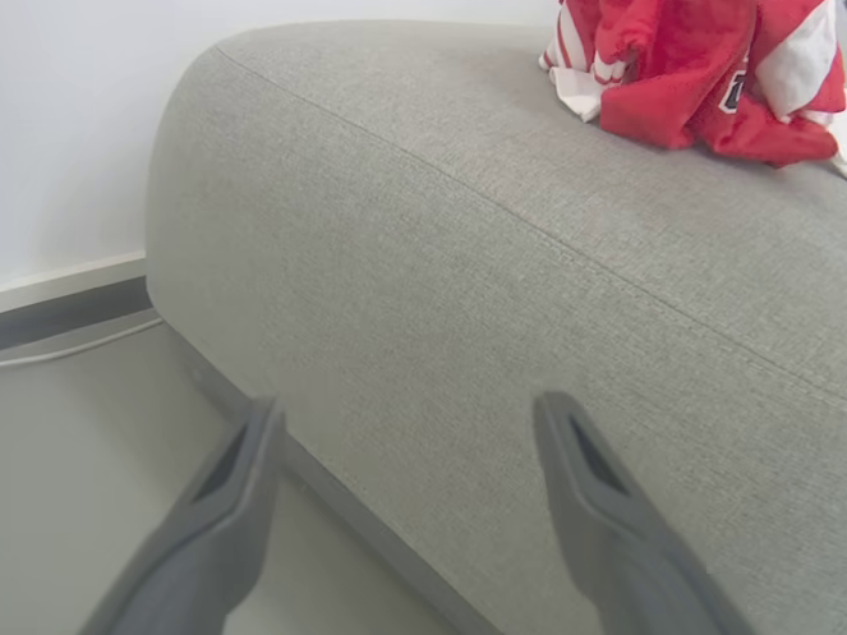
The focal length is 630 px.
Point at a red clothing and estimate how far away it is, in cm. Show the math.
Pixel: (689, 21)
Opposite edges: (555, 31), (836, 31)
Apparent size = 836 − 555 = 281 px
Real size ≈ 16.6 cm
Distance = focal length × real size / apparent size = 630 × 16.6 / 281 = 37.2 cm
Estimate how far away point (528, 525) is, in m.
0.336
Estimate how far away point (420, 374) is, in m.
0.355
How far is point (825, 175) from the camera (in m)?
0.407
